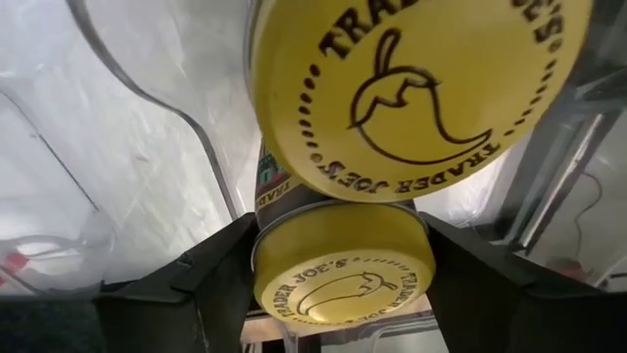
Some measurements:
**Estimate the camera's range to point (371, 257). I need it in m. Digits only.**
0.075

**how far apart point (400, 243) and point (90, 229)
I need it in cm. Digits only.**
23.7

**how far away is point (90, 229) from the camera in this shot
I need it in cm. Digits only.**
22.8

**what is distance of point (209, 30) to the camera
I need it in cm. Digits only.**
14.5

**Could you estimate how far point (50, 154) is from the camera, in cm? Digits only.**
18.1

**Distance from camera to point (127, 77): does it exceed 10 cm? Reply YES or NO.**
YES

